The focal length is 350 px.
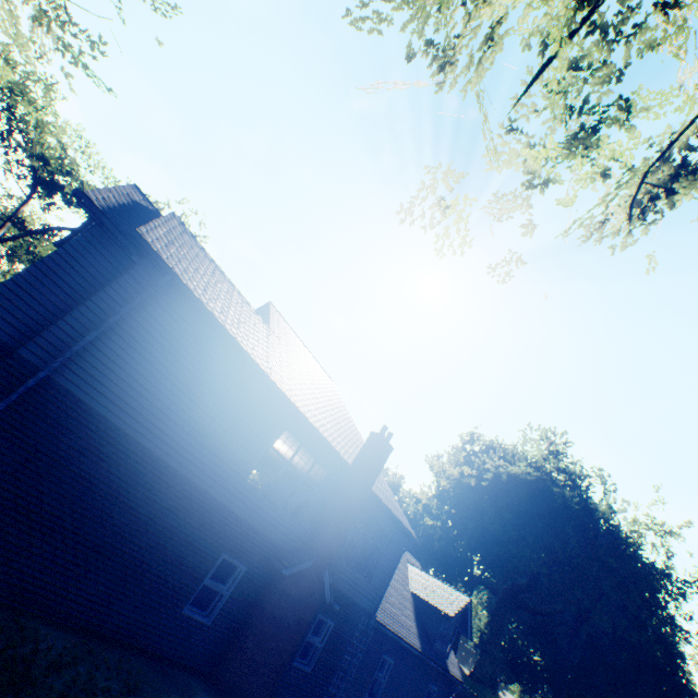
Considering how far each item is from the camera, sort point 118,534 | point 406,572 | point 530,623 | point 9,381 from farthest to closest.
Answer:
1. point 530,623
2. point 406,572
3. point 118,534
4. point 9,381

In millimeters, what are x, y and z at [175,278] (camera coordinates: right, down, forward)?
(-4264, -1724, 8555)

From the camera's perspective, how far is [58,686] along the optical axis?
5.77m

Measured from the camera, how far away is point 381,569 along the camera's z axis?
48.1 feet

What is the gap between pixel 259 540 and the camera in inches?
421

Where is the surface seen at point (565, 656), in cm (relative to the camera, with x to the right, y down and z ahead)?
(1826, 2590, 2944)

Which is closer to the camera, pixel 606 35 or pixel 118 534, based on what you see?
pixel 606 35

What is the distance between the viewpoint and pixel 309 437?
1197 cm

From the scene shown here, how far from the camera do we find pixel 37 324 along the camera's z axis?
24.8 feet

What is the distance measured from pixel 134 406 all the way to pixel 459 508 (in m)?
48.2

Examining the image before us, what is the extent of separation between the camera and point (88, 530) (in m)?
7.78

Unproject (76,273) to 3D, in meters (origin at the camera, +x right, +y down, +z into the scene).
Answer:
(-6.24, -1.74, 8.00)

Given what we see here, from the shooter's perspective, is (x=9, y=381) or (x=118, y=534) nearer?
(x=9, y=381)

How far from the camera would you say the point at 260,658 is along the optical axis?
1010cm

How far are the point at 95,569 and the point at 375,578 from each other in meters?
10.5

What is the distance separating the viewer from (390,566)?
15109 millimetres

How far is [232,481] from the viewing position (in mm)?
10094

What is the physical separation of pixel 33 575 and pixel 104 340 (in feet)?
16.3

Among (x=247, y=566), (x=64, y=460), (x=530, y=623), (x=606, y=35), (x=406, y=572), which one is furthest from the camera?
(x=530, y=623)

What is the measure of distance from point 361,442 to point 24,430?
1266cm

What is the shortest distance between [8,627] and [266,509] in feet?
19.2

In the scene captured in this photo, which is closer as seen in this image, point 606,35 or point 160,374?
point 606,35

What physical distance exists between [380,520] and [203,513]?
7.78 metres
